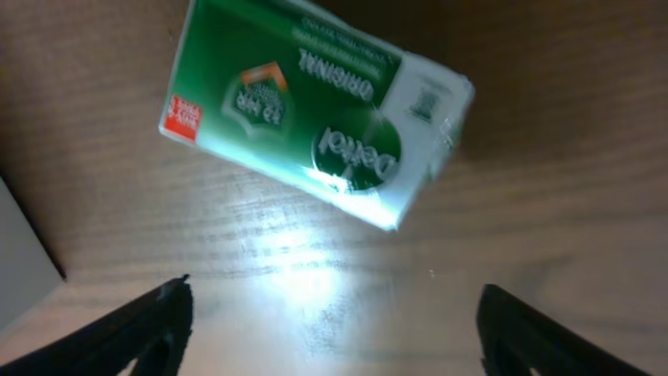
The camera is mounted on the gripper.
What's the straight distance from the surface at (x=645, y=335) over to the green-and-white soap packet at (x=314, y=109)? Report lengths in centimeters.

roughly 20.0 centimeters

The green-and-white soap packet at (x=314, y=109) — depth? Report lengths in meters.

The camera is 0.100 meters from the green-and-white soap packet at (x=314, y=109).

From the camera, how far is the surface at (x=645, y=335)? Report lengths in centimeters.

Depth: 16.7 centimeters.

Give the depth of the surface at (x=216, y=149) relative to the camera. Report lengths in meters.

Close to 0.108 meters.

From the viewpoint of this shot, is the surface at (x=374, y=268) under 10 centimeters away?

no

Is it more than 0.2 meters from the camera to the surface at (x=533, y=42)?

no

